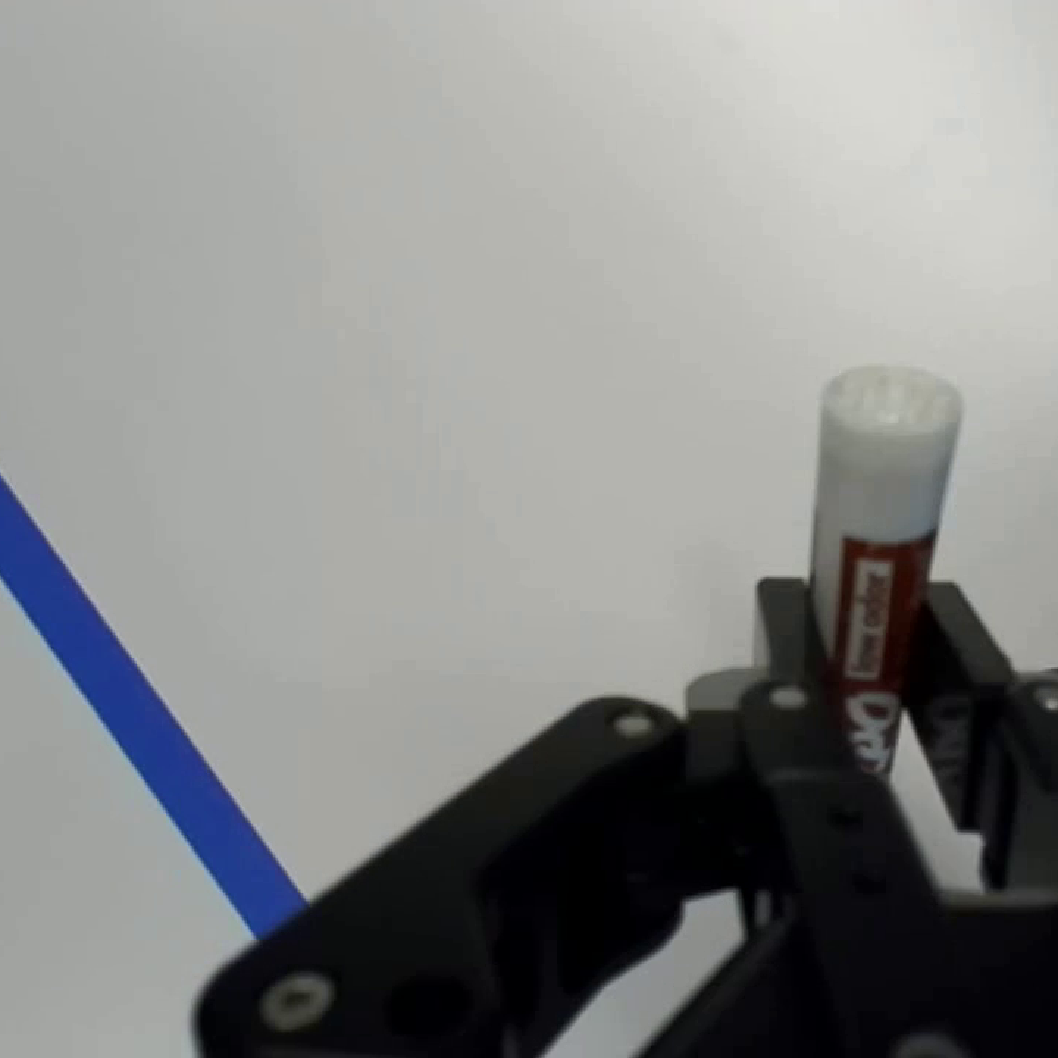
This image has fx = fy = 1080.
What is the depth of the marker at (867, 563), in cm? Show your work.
Real span ≈ 1.6 cm
Edge pixels: (813, 553), (926, 576)
Apparent span = √((926 - 813)² + (576 - 553)²) = 115 px
Distance = focal length × real span / apparent span = 1080 × 1.6 / 115 = 15.0 cm
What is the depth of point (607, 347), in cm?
33.2
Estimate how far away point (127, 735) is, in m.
0.357
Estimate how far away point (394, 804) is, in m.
0.339
